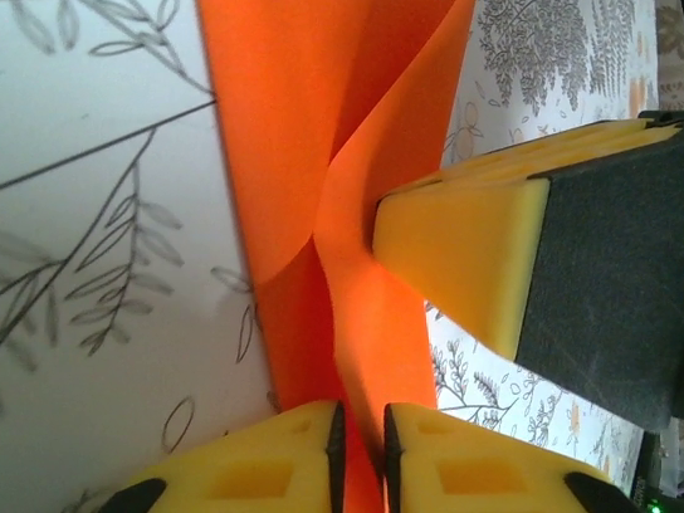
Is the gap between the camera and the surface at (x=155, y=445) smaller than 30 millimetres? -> Nope
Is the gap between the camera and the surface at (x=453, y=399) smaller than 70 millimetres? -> Nope
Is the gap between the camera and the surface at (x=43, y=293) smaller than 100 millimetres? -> Yep
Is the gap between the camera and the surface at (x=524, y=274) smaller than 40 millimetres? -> Nope
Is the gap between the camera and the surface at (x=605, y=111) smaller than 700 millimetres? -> Yep
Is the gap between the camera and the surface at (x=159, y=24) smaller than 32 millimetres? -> Nope
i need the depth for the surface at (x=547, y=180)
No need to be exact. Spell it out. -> Eighty-four millimetres
